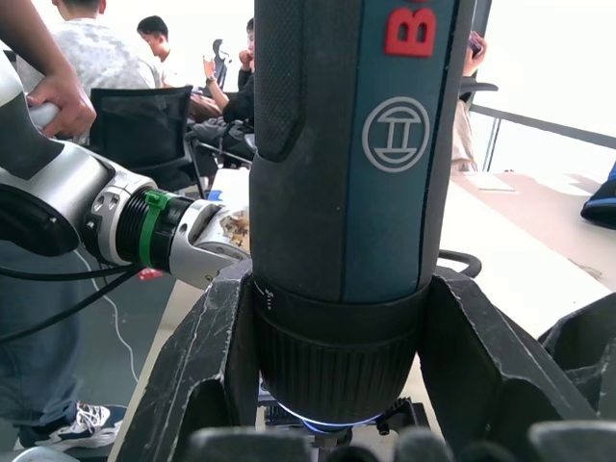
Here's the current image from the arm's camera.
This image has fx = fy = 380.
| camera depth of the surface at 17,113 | 22.3 cm |
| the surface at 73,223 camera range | 24.7 cm |
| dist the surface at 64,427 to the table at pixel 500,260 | 97.9 cm |
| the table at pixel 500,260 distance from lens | 38.0 cm |
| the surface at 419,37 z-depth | 5.7 cm |
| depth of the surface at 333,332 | 7.1 cm |
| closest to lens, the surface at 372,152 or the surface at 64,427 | the surface at 372,152 |
